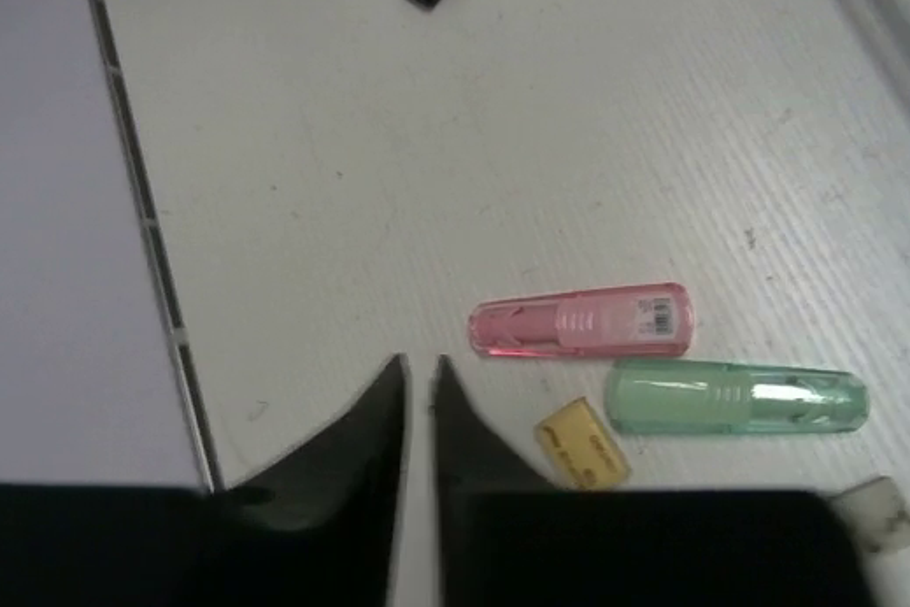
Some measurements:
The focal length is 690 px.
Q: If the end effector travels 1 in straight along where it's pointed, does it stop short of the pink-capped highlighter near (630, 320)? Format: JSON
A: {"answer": true}
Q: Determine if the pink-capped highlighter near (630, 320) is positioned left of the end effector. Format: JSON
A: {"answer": false}
